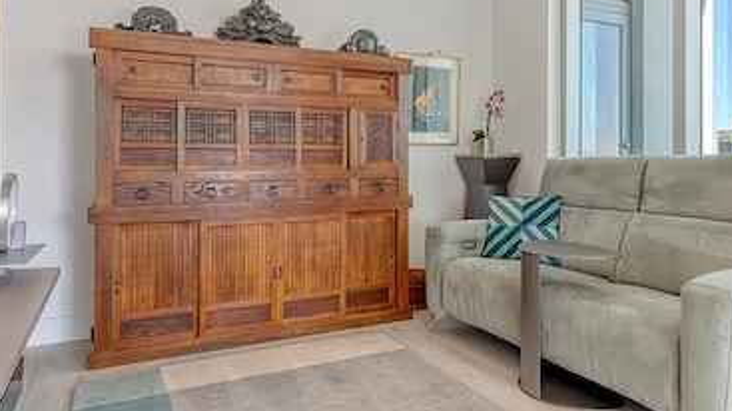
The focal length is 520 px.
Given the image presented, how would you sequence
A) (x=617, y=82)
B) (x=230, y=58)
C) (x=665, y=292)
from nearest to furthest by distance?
(x=665, y=292), (x=230, y=58), (x=617, y=82)

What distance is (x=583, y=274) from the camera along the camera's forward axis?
2895 mm

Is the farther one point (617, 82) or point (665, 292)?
point (617, 82)

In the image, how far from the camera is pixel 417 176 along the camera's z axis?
4.24 m

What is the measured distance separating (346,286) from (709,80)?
8.51 ft

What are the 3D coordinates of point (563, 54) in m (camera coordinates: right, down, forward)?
(1.52, -1.17, 3.87)

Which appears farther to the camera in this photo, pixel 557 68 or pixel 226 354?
pixel 557 68

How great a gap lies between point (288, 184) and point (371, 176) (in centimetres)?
58

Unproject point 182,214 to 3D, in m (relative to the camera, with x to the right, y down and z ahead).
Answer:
(-1.02, 0.04, 2.93)

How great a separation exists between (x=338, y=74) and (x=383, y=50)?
446 mm

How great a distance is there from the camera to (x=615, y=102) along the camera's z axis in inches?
151

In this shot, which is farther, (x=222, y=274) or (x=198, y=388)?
(x=222, y=274)

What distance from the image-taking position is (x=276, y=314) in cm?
321

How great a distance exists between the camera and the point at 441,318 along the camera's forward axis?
3.60 m

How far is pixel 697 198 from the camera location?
258 cm

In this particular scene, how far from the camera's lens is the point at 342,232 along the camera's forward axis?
3.37 m

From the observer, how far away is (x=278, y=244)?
319 cm

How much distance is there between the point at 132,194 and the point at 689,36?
337 cm

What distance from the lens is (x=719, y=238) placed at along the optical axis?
240 centimetres

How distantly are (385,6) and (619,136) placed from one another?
2.04m

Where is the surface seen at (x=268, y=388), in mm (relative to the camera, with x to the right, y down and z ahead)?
(-461, 856, 2542)

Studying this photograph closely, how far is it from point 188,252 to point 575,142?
2.89 metres

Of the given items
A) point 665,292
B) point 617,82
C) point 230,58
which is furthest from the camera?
point 617,82
